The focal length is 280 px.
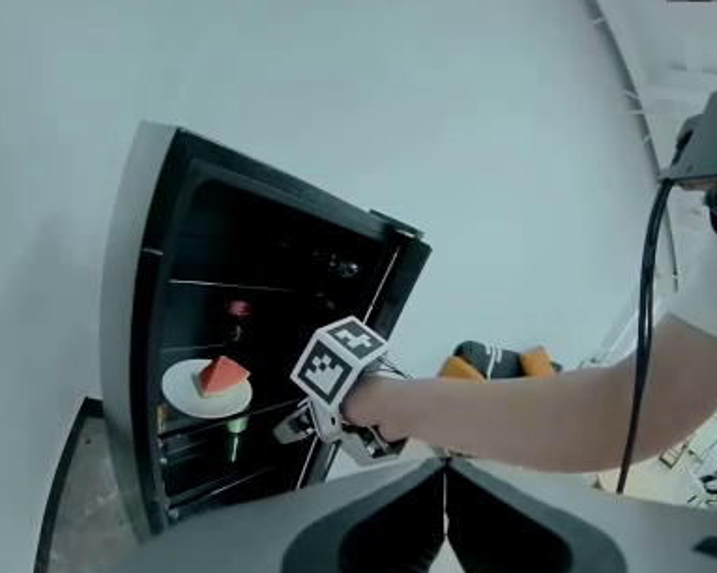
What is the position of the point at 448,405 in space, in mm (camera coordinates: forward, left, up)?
(246, -82, -115)

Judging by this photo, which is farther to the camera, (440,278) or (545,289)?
(545,289)

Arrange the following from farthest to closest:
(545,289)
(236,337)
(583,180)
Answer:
1. (545,289)
2. (583,180)
3. (236,337)

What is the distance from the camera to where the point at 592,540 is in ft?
0.110

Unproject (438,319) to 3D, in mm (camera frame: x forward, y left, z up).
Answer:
(1408, -408, -167)

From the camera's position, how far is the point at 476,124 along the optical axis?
1038 millimetres

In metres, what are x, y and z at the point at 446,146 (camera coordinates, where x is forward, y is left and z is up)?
(1.054, -0.321, 0.569)

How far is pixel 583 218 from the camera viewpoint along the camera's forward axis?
4.757ft

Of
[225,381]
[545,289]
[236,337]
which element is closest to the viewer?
[225,381]

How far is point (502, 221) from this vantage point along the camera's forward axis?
1.282 m

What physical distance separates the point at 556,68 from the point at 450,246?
1.055 m

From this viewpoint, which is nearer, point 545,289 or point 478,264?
point 478,264

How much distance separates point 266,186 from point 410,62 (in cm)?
92.1

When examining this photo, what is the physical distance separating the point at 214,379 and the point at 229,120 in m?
0.756

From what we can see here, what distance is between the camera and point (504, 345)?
1.710 metres

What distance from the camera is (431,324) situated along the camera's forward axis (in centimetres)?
140.9

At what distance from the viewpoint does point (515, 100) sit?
1.022 m

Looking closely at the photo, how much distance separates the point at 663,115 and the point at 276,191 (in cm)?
237.4

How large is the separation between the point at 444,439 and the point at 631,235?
2.763 metres

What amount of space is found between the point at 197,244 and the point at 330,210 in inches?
13.53

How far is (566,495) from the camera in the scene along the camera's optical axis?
5.3cm

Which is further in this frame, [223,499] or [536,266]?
[536,266]

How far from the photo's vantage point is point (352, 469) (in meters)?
1.171
